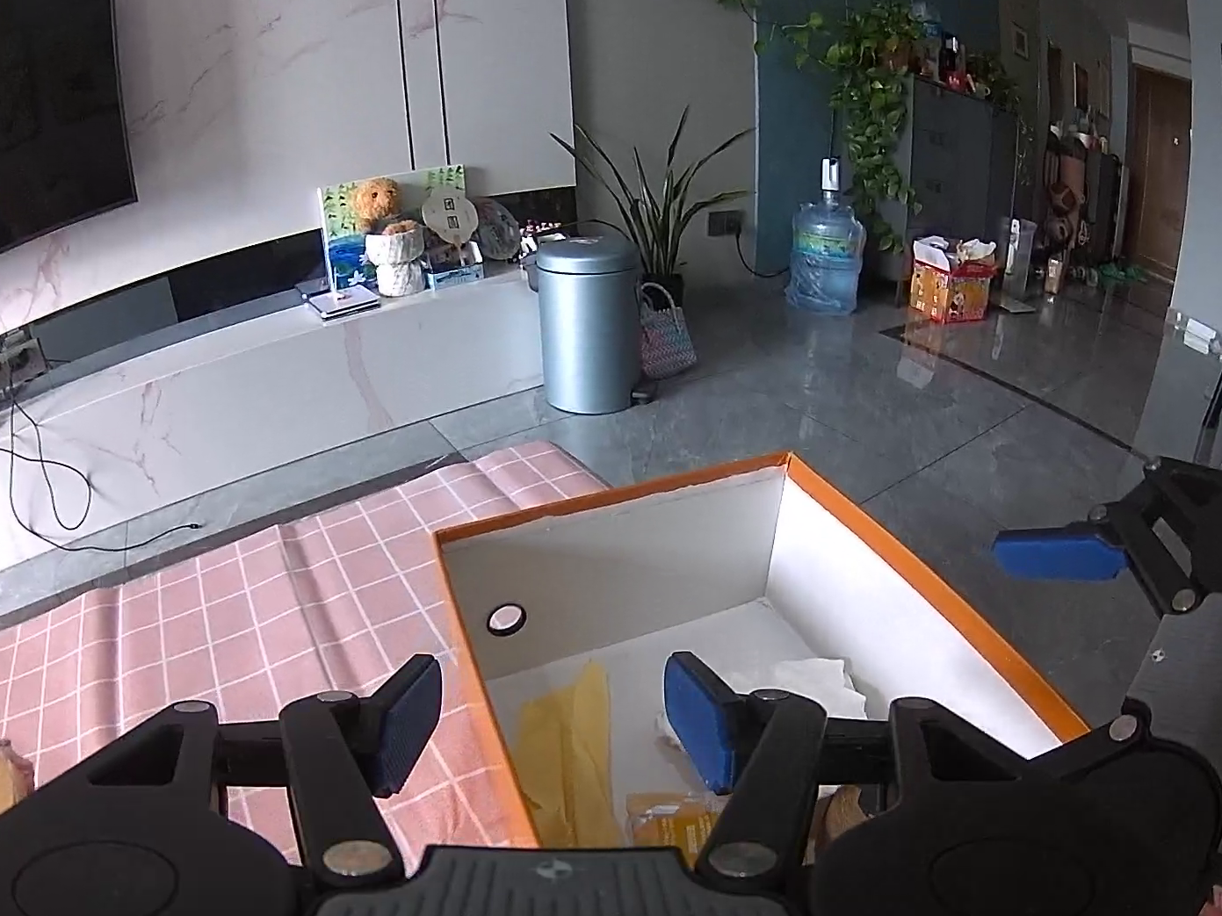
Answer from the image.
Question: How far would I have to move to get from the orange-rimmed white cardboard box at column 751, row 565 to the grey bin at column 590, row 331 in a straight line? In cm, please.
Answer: 115

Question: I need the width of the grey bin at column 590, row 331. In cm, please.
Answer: 23

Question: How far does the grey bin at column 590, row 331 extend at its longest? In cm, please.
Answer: 42

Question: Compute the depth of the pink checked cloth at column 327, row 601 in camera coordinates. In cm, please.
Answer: 45

